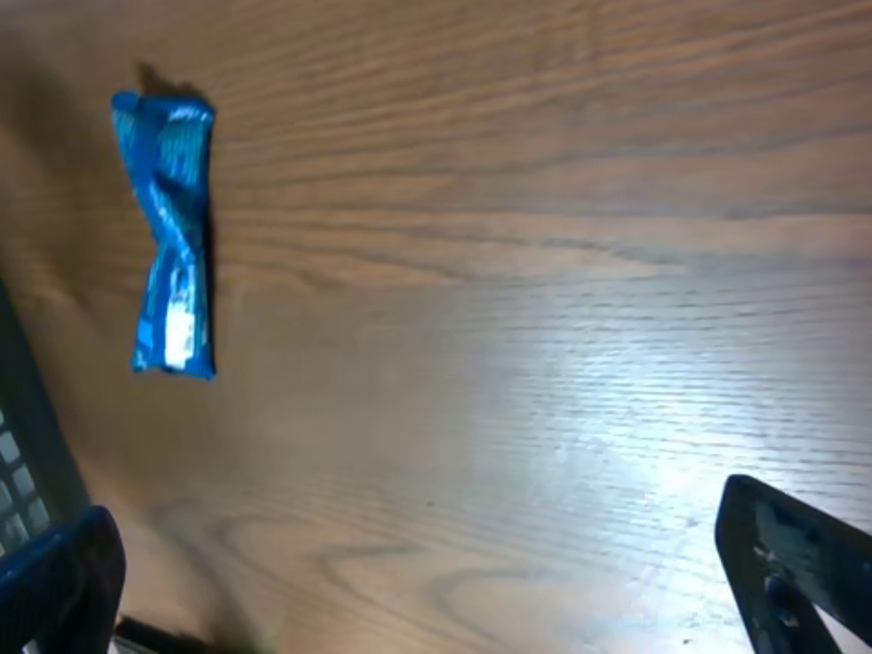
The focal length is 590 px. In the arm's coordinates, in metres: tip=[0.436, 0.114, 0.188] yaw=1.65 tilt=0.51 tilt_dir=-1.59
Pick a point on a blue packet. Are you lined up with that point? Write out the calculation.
Blue packet: at (162, 126)
Spot straight below the gripper: (625, 258)
Offset right in the picture ~ -0.253 m
Offset up in the picture ~ 0.047 m
Picture right, in the arm's axes = (cos(yaw), sin(yaw)) = (cos(1.65), sin(1.65)) = (-0.079, 0.997)
Picture up, in the arm's axes = (-sin(yaw), cos(yaw)) = (-0.997, -0.079)
Move = offset right * picture right + offset up * picture up = -0.253 * (-0.079, 0.997) + 0.047 * (-0.997, -0.079) = (-0.027, -0.256) m
Goal = tip + move = (0.436, 0.114) + (-0.027, -0.256) = (0.409, -0.142) m
Length of the move = sqrt((-0.027)**2 + (-0.256)**2) = 0.257 m
Lined up (within 0.02 m)? 0.257 >= 0.02, so no
